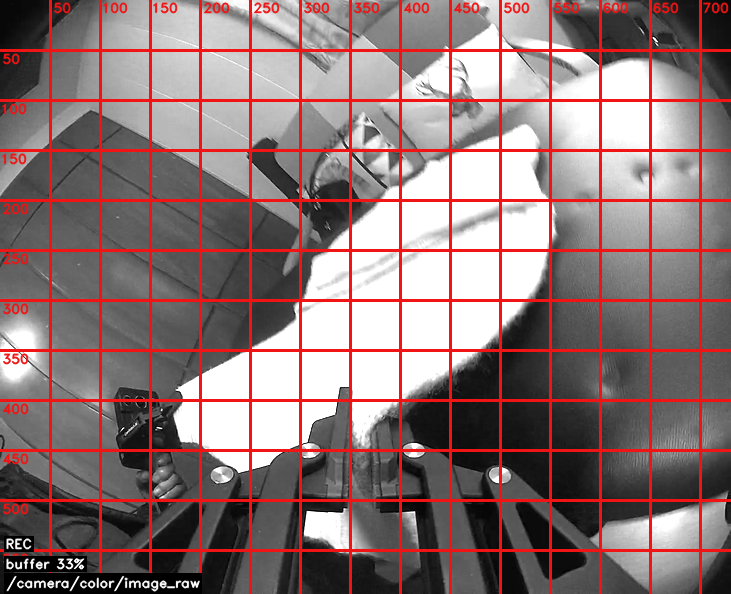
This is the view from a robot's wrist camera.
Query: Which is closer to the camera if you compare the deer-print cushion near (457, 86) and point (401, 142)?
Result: the deer-print cushion near (457, 86)
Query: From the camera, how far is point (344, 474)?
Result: 7.4 cm
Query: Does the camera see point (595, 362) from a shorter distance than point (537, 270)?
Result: yes
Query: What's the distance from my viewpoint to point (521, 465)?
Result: 13.4 cm
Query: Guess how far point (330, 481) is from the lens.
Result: 7.1 cm
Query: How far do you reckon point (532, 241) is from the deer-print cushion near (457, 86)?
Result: 67.7 cm
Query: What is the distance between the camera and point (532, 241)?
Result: 19.0 cm
